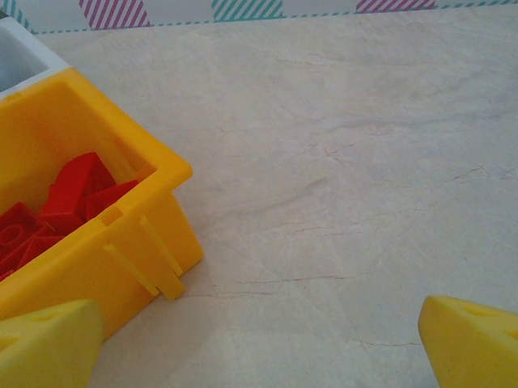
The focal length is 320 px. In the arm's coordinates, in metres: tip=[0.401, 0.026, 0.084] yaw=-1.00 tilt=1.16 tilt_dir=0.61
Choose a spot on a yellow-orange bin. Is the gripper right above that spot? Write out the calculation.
Yellow-orange bin: at (98, 259)
Spot straight below the gripper: (273, 368)
Error right in the picture ≈ -0.061 m
Error up in the picture ≈ 0.025 m
Picture right, in the arm's axes = (cos(yaw), sin(yaw)) = (cos(-1.00), sin(-1.00)) = (0.540, -0.841)
Picture up, in the arm's axes = (-sin(yaw), cos(yaw)) = (0.841, 0.540)
Move = error right * picture right + error up * picture up = -0.061 * (0.540, -0.841) + 0.025 * (0.841, 0.540) = (-0.012, 0.065) m
New position = tip + move = (0.401, 0.026) + (-0.012, 0.065) = (0.389, 0.091) m
Length of the move = sqrt((-0.012)^2 + 0.065^2) = 0.066 m
Lined up (within 0.02 m)? 0.066 >= 0.02, so no
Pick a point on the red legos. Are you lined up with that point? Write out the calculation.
Red legos: at (69, 194)
Spot straight below the gripper: (273, 368)
Error right in the picture ≈ -0.113 m
Error up in the picture ≈ 0.085 m
Picture right, in the arm's axes = (cos(yaw), sin(yaw)) = (cos(-1.00), sin(-1.00)) = (0.540, -0.841)
Picture up, in the arm's axes = (-sin(yaw), cos(yaw)) = (0.841, 0.540)
Move = error right * picture right + error up * picture up = -0.113 * (0.540, -0.841) + 0.085 * (0.841, 0.540) = (0.010, 0.141) m
New position = tip + move = (0.401, 0.026) + (0.010, 0.141) = (0.411, 0.167) m
Length of the move = sqrt(0.010^2 + 0.141^2) = 0.141 m
Lined up (within 0.02 m)? 0.141 >= 0.02, so no
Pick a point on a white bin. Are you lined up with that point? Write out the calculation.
White bin: at (16, 56)
Spot straight below the gripper: (273, 368)
Error right in the picture ≈ -0.184 m
Error up in the picture ≈ 0.202 m
Picture right, in the arm's axes = (cos(yaw), sin(yaw)) = (cos(-1.00), sin(-1.00)) = (0.540, -0.841)
Picture up, in the arm's axes = (-sin(yaw), cos(yaw)) = (0.841, 0.540)
Move = error right * picture right + error up * picture up = -0.184 * (0.540, -0.841) + 0.202 * (0.841, 0.540) = (0.071, 0.264) m
New position = tip + move = (0.401, 0.026) + (0.071, 0.264) = (0.472, 0.290) m
Length of the move = sqrt(0.071^2 + 0.264^2) = 0.273 m
Lined up (within 0.02 m)? 0.273 >= 0.02, so no
